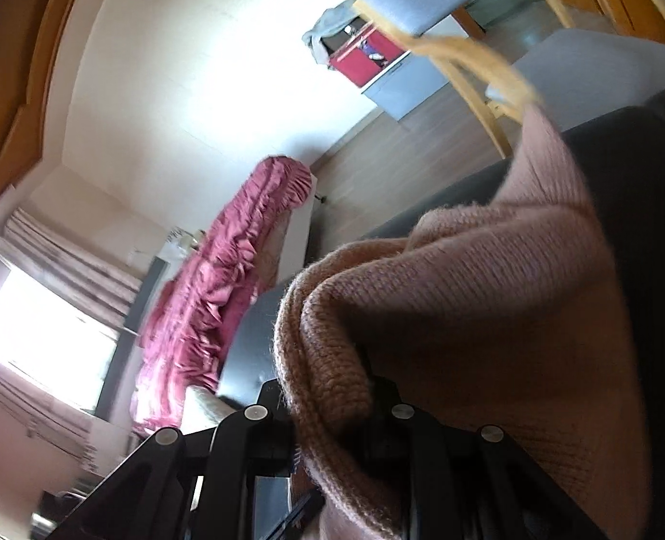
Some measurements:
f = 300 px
Input: From this vantage point, how far off is pixel 359,41, in cm? Round it. Write numbers in words.
Output: One hundred thirty-eight centimetres.
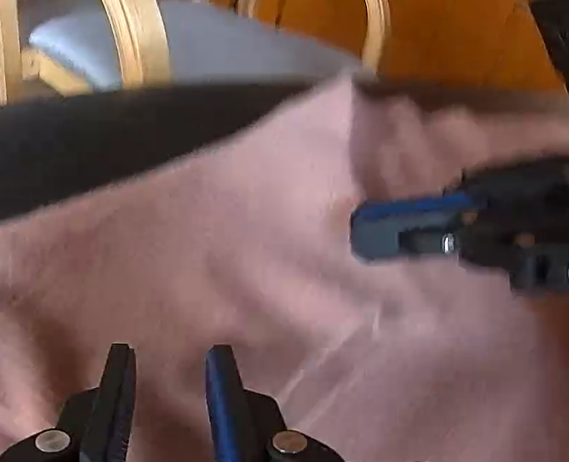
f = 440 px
Input: From this vantage point, how far off is pixel 175,15, in cm? Round it. Write numbers in words.
Output: Sixty-three centimetres.
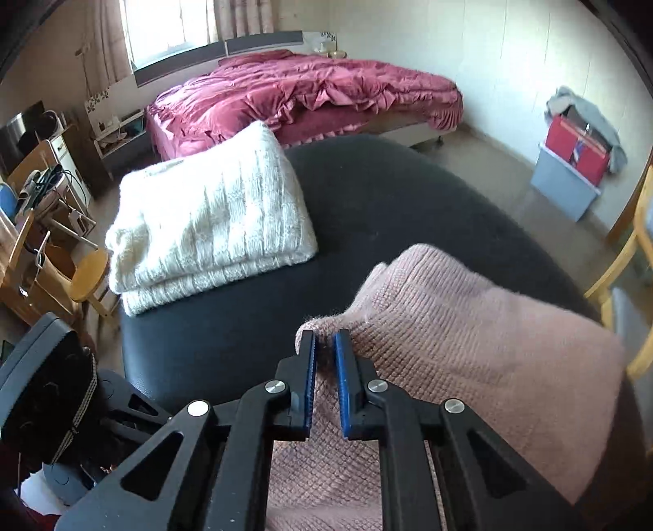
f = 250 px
Input: From this vantage point, how far off is pixel 280,88, in cm? Round it. Write numbers in words.
Output: Sixty-six centimetres.
